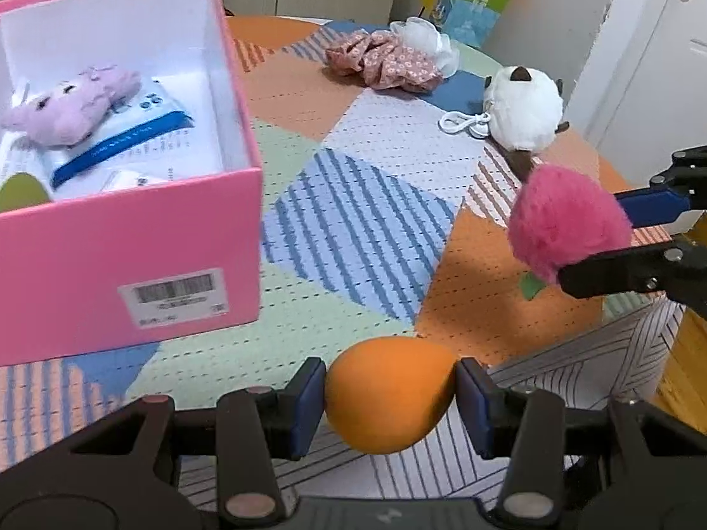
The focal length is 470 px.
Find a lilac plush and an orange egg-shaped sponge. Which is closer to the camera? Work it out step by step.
Lilac plush: pixel (65, 114), depth ≈ 25.1 cm
Orange egg-shaped sponge: pixel (389, 388), depth ≈ 13.0 cm
Depths: 13.0 < 25.1
Closer: orange egg-shaped sponge
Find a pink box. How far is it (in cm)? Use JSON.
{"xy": [33, 283], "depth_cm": 16.2}
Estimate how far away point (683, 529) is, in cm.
4.8
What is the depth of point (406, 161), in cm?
37.5
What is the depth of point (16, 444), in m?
0.170
